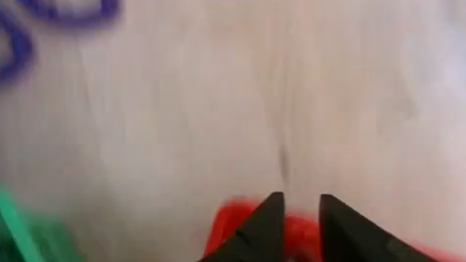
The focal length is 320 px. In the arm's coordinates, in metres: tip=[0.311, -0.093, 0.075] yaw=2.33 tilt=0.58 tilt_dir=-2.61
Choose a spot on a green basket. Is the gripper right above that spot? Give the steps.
Green basket: pixel (0, 249)
Where the gripper would land: (271, 211)
Error right in the picture ≈ -0.128 m
Error up in the picture ≈ -0.018 m
Picture right, in the arm's axes = (cos(yaw), sin(yaw)) = (cos(2.33), sin(2.33)) = (-0.688, 0.725)
Picture up, in the arm's axes = (-sin(yaw), cos(yaw)) = (-0.725, -0.688)
Move = error right · picture right + error up · picture up = -0.128 · (-0.688, 0.725) + (-0.018) · (-0.725, -0.688) = (0.101, -0.080) m
Target = tip + move = (0.311, -0.093) + (0.101, -0.080) = (0.412, -0.173) m
Length of the move = √(0.101² + (-0.080)²) = 0.129 m
Lined up (within 0.02 m)? 0.129 ≥ 0.02, so no
